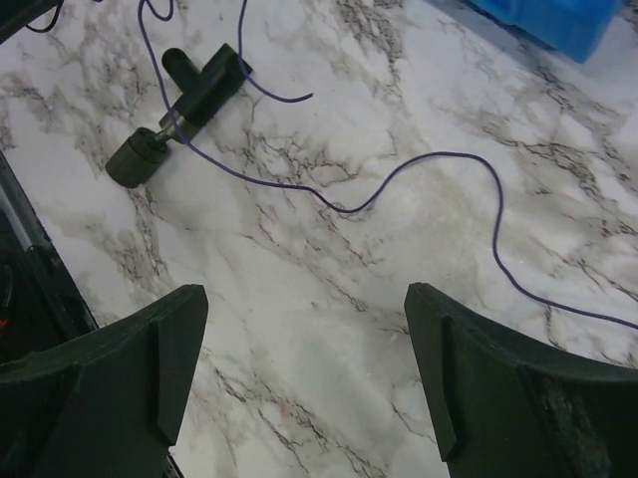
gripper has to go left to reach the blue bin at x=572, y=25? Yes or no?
No.
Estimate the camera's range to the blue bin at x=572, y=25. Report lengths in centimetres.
Around 16.7 cm.
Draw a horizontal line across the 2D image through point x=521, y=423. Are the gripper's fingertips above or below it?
Above.
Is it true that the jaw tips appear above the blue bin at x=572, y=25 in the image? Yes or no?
No.
